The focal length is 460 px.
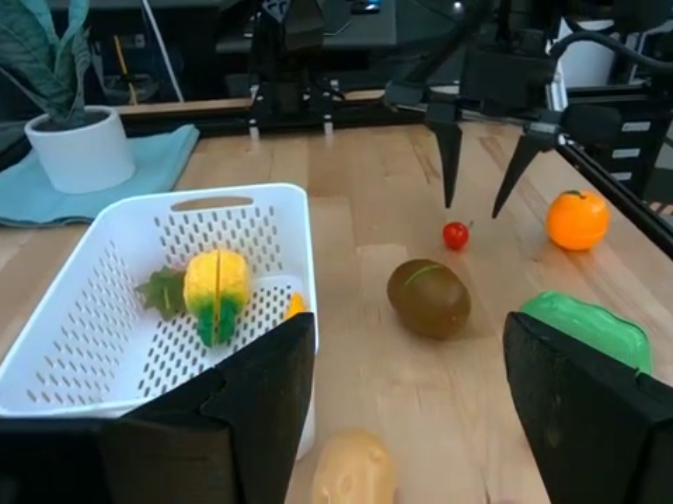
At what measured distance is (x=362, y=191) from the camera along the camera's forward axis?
0.516 m

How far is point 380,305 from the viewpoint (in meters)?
0.358

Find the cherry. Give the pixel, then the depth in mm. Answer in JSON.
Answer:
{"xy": [454, 237], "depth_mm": 404}

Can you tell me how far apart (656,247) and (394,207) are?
25.3cm

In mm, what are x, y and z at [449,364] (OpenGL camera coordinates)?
(77, -77, -304)

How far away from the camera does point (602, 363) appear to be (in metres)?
0.072

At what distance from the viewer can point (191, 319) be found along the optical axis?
0.352m

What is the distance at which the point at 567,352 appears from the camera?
0.254ft

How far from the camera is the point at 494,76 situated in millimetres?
331

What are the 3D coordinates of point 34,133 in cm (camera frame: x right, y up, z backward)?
(-32.2, 12.7, -50.9)

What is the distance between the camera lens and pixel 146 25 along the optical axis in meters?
0.896

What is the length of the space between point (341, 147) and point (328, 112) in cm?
8.0

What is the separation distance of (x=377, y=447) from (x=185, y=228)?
8.88 inches

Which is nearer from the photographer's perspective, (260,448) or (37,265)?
(260,448)

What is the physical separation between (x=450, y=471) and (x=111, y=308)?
24.5 cm

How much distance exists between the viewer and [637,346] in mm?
277

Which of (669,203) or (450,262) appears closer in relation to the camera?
(450,262)

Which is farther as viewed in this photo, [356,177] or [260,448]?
[356,177]
